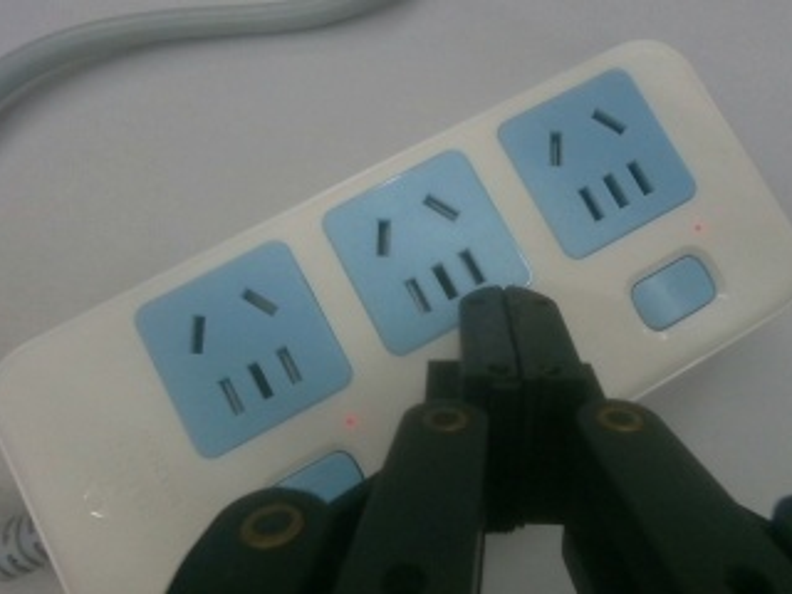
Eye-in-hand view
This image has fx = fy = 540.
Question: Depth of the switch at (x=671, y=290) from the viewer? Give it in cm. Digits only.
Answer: 11.5

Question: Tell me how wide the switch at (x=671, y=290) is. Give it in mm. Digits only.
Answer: 11

